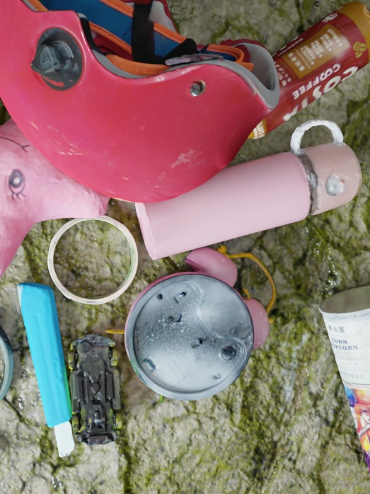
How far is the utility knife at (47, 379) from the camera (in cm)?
62.5
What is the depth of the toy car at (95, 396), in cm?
62.4
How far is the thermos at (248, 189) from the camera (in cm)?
59.0
